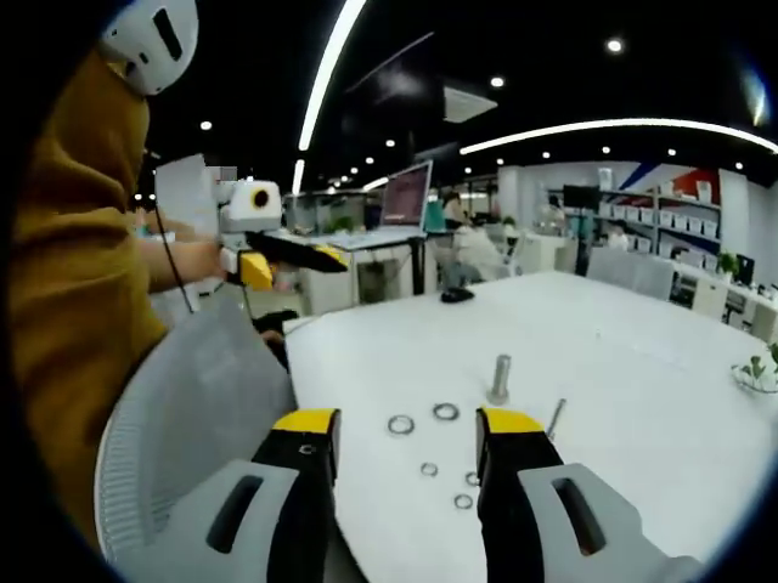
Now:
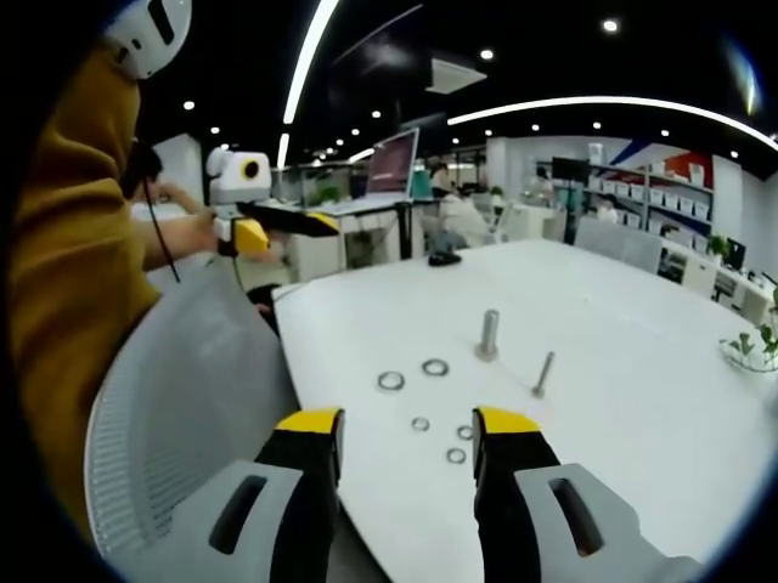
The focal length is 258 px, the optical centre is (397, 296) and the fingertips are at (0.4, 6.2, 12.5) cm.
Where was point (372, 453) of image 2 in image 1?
[380, 496]
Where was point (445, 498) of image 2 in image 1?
[451, 538]
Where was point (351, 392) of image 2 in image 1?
[361, 434]
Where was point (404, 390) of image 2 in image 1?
[413, 434]
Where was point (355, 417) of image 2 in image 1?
[364, 457]
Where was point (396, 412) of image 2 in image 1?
[405, 456]
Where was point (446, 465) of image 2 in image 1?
[453, 510]
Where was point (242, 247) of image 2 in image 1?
[248, 280]
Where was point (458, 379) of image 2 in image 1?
[468, 423]
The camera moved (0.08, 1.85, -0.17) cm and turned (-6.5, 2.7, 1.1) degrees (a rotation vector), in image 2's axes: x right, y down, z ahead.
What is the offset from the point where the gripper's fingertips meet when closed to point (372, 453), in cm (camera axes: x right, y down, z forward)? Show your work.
Same point in image 1: (380, 496)
Lens distortion: too large to triangulate
Depth ≈ 21.0 cm
Right of the camera ≈ -2.4 cm
Down from the camera ≈ 14.8 cm
Offset = (right, down, depth) − fingertips = (-2.4, 14.8, 21.0) − (0.4, 6.2, 12.5) = (-2.8, 8.6, 8.5) cm
Would closing now pinch that exact spot? no
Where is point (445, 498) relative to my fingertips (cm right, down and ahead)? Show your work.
Same point in image 1: (451, 538)
Lens distortion: too large to triangulate
Depth ≈ 16.2 cm
Right of the camera ≈ 3.9 cm
Down from the camera ≈ 16.7 cm
Offset = (right, down, depth) − fingertips = (3.9, 16.7, 16.2) − (0.4, 6.2, 12.5) = (3.5, 10.5, 3.7) cm
Would closing now pinch that exact spot? no
